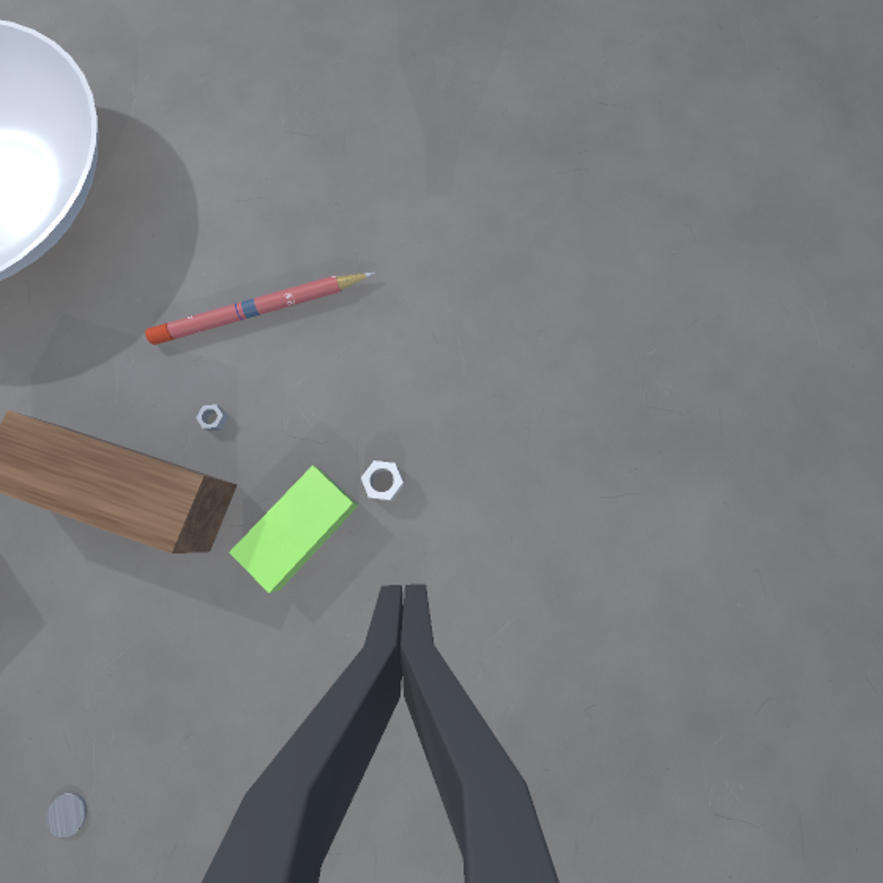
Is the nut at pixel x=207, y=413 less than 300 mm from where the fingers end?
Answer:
Yep
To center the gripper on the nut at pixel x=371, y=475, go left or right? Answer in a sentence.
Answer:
The nut at pixel x=371, y=475 lies to the gripper's left.
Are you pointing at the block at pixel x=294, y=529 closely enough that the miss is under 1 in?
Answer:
Nope
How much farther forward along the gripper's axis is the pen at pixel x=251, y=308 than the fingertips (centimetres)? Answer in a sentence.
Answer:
The fingertips would draw level with the pen at pixel x=251, y=308 after a forward move of 17.4 cm.
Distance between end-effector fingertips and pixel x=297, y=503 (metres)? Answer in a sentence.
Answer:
From the fingertips, the distance to pixel x=297, y=503 comes to 0.127 m.
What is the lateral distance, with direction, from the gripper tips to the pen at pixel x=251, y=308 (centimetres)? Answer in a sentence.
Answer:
With respect to the gripper tips, the lateral displacement of the pen at pixel x=251, y=308 is 9.3 cm left.
